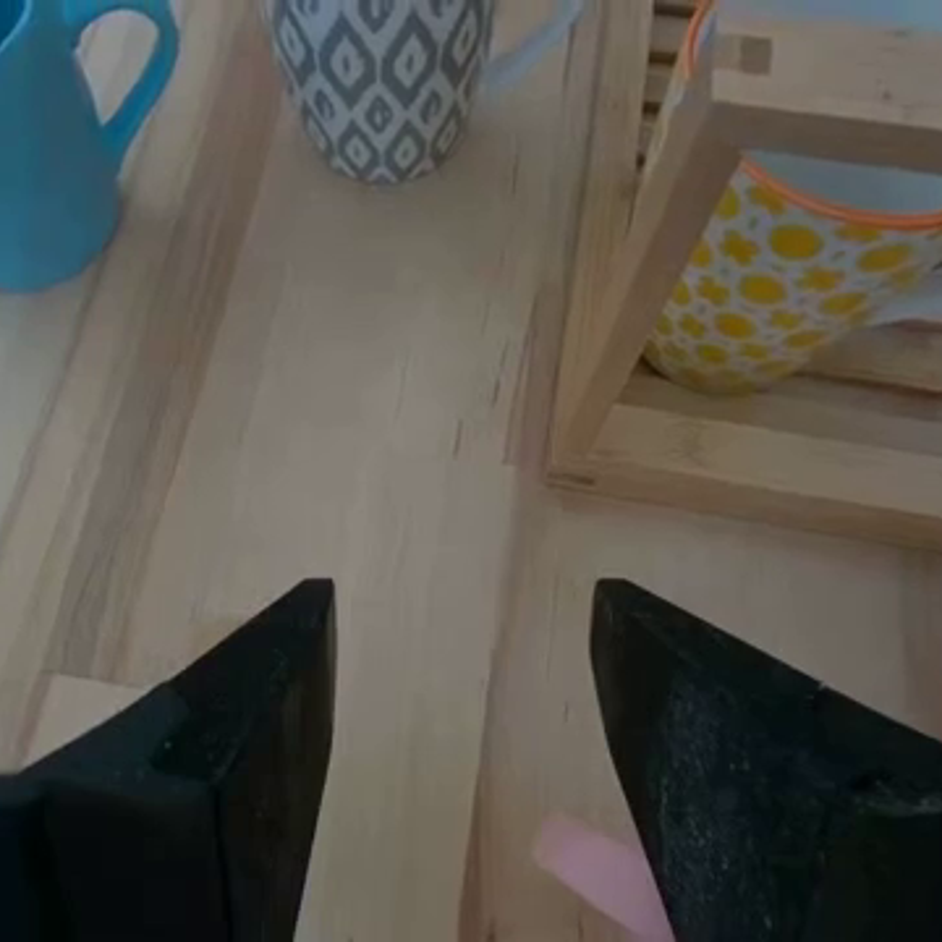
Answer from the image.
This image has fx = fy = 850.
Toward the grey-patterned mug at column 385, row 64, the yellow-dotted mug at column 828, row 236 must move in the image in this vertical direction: up.
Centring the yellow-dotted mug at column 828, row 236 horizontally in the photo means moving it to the left.
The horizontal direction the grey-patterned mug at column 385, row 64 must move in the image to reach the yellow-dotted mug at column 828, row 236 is right.
